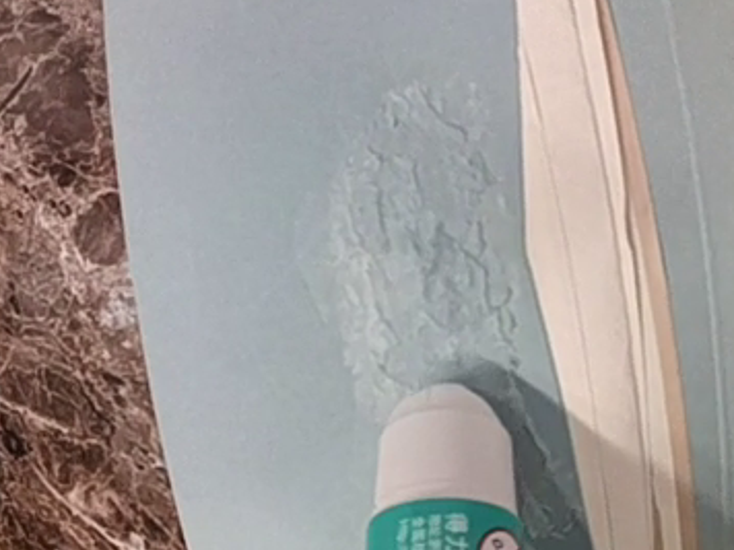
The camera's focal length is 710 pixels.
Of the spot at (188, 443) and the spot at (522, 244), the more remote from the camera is the spot at (188, 443).
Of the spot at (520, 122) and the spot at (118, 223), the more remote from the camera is the spot at (118, 223).
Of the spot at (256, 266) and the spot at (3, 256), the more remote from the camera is the spot at (3, 256).
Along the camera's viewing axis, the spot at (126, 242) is 14.6 centimeters out.
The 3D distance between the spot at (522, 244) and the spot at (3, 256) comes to 13.0 centimeters.
